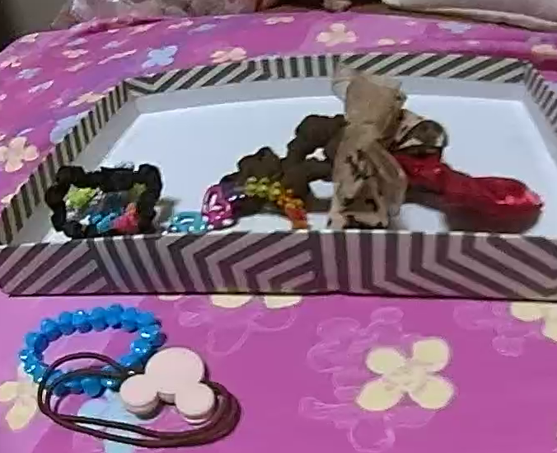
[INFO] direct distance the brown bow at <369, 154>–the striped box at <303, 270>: 5.9 cm
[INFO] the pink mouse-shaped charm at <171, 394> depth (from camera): 18.1 cm
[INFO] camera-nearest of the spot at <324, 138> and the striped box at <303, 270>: The striped box at <303, 270>
